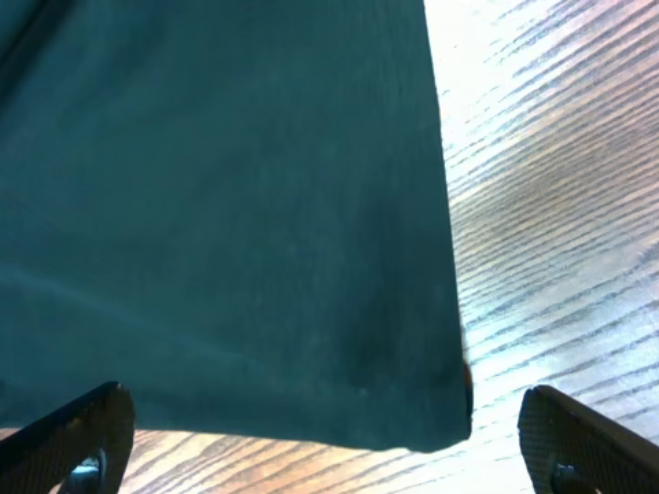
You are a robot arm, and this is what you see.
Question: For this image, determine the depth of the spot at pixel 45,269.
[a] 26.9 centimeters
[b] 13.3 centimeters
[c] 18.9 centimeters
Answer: a

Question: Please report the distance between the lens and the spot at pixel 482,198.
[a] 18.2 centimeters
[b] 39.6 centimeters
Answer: a

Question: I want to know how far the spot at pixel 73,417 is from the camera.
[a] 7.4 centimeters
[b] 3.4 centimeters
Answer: a

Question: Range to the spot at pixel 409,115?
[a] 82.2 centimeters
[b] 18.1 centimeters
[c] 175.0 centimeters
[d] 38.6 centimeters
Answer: b

